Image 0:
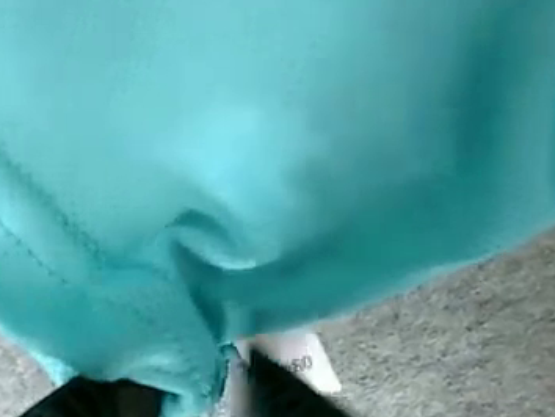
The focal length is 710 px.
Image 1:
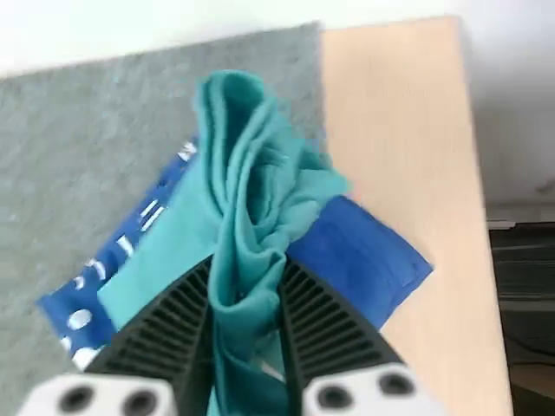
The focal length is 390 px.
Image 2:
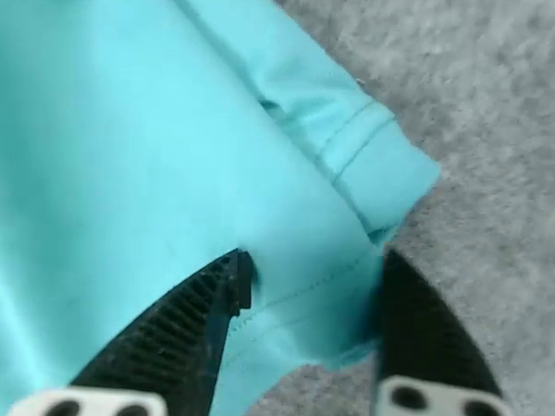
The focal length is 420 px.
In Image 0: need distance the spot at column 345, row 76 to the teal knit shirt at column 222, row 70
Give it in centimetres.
1.9
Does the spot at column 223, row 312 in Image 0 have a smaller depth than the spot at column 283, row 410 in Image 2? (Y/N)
Y.
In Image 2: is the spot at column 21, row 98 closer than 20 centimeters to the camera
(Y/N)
Y.
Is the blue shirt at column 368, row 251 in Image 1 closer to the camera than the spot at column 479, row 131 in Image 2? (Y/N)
N.
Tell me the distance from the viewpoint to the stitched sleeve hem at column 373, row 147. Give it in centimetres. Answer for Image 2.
12.3
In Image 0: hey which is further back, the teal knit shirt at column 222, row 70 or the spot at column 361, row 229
spot at column 361, row 229
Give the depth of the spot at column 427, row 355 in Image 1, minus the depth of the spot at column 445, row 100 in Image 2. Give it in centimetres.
9.2
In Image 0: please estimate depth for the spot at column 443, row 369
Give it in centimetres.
17.2
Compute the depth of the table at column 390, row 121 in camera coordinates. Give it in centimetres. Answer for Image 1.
26.3
